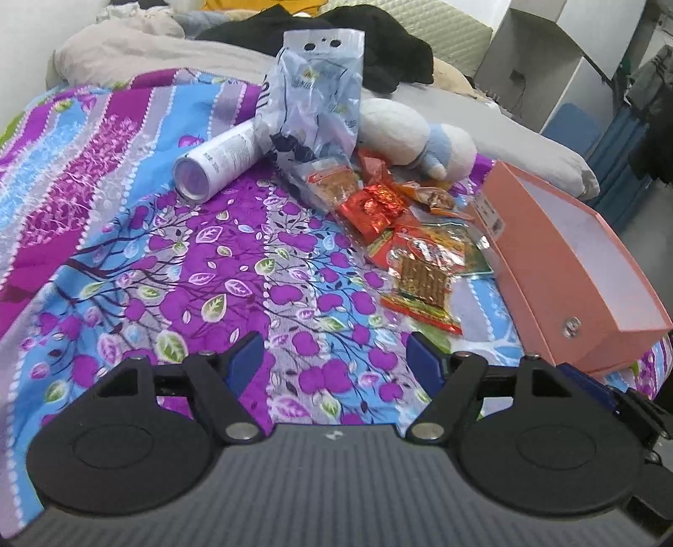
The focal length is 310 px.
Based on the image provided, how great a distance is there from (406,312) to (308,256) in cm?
11.0

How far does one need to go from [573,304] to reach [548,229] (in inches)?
3.72

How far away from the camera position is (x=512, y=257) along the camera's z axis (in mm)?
359

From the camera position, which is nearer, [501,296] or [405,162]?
[501,296]

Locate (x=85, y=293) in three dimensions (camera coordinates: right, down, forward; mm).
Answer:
(-188, 21, 181)

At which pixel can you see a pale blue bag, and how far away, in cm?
(313,102), 40.3 cm

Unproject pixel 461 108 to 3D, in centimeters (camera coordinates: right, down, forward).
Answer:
(36.6, -45.5, 78.8)

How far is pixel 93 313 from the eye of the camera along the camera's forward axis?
0.173m

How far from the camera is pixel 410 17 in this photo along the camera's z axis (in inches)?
54.37

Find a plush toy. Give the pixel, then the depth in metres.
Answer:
[420, 138], 0.438 metres

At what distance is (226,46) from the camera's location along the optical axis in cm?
52.7

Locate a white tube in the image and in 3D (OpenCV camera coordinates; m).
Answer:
(214, 163), at (-0.124, -0.103, 0.294)

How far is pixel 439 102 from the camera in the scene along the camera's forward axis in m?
0.772

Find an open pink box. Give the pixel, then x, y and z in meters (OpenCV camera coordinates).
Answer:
(564, 260), at (0.247, -0.004, 0.276)

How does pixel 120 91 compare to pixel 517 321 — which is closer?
pixel 517 321

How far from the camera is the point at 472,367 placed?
9.0 centimetres

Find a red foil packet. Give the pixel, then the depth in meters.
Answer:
(374, 205), 0.376 meters

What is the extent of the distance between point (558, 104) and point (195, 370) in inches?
89.39

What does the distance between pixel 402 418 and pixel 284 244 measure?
0.190 meters

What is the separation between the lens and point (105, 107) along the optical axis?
1.157 ft

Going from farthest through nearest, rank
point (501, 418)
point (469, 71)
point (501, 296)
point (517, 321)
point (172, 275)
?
1. point (469, 71)
2. point (501, 296)
3. point (517, 321)
4. point (172, 275)
5. point (501, 418)

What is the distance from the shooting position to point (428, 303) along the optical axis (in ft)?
1.024
